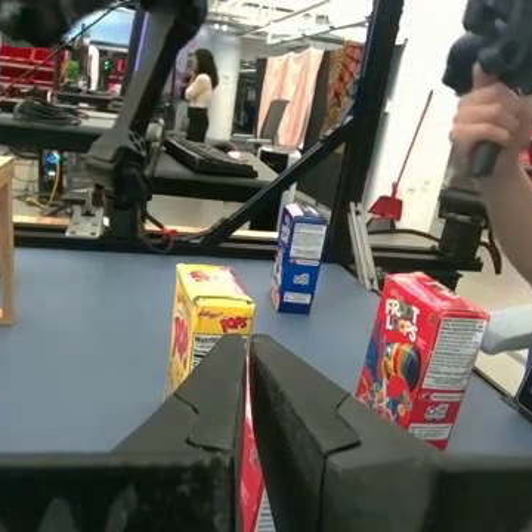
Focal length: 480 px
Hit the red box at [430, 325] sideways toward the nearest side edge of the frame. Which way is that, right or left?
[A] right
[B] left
A
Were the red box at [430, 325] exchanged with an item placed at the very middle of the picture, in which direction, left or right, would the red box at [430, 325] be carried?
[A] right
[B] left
B
